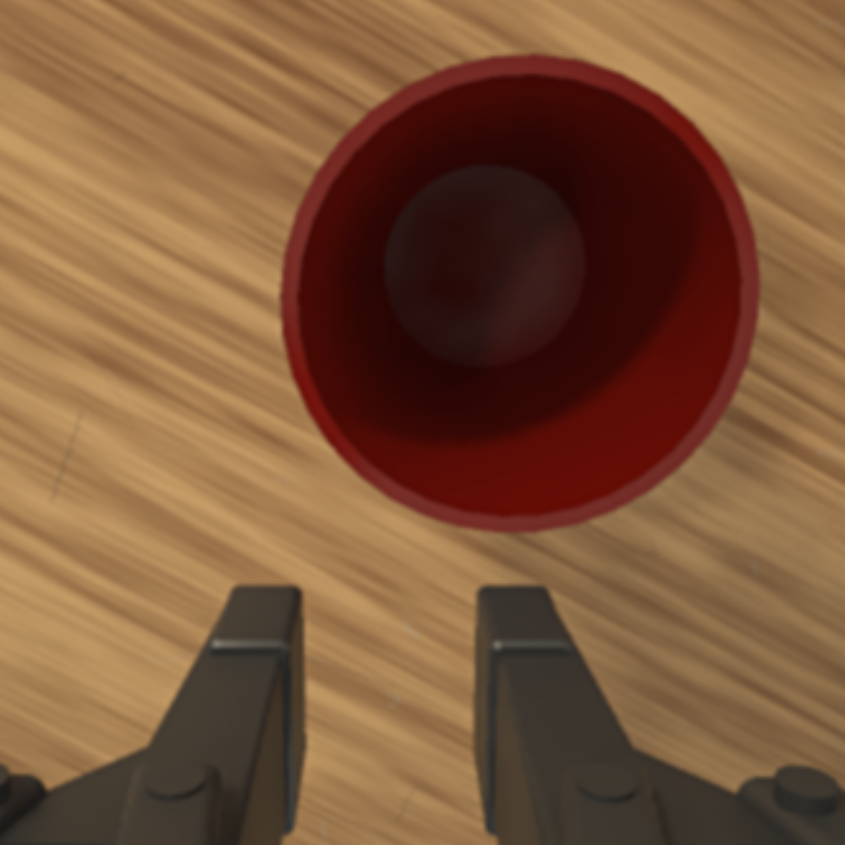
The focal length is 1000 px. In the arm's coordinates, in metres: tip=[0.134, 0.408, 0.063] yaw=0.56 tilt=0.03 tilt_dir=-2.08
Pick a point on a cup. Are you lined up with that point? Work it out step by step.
Cup: at (518, 293)
Going straight down, the gripper lands at: (405, 413)
Gap right in the image ≈ 0.028 m
Gap up in the image ≈ 0.032 m
Image right, in the arm's axes = (cos(yaw), sin(yaw)) = (cos(0.56), sin(0.56)) = (0.847, 0.531)
Image up, in the arm's axes = (-sin(yaw), cos(yaw)) = (-0.531, 0.847)
Move = gap right × image right + gap up × image up = 0.028 × (0.847, 0.531) + 0.032 × (-0.531, 0.847) = (0.007, 0.042) m
Goal = tip + move = (0.134, 0.408) + (0.007, 0.042) = (0.141, 0.450) m
Length of the move = √(0.007² + 0.042²) = 0.043 m
Lined up (within 0.02 m)? 0.043 ≥ 0.02, so no
